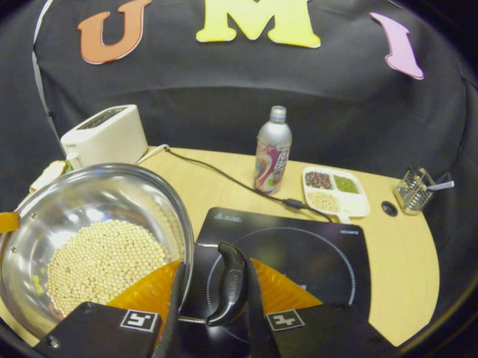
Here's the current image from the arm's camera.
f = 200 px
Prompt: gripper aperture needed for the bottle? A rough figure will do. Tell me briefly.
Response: To grasp the bottle, the gripper must open about 62 mm.

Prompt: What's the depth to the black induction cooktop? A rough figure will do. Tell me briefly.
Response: Along the camera's viewing axis, the black induction cooktop is 237 mm out.

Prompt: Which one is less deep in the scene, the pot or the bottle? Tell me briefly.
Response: For the pot versus the bottle, closer to the camera is the pot.

